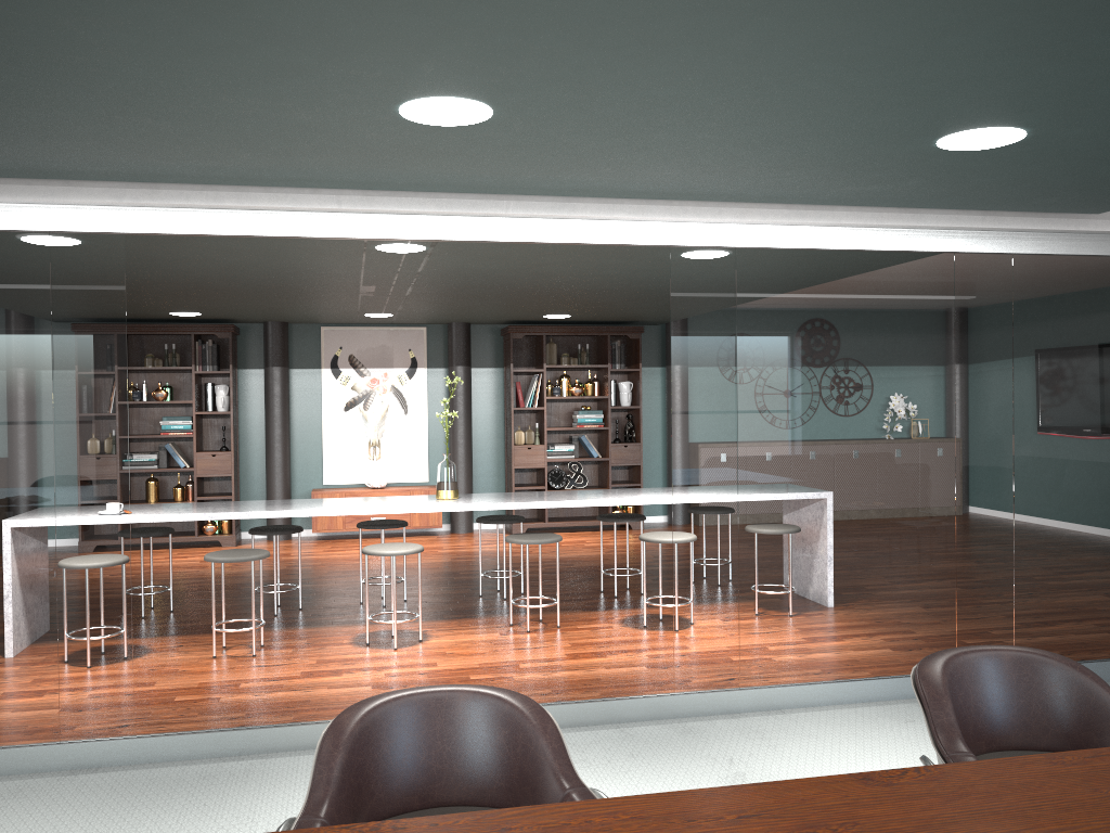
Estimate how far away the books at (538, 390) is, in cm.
934.3
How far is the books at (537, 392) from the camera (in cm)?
934.1
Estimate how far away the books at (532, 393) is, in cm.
933.8
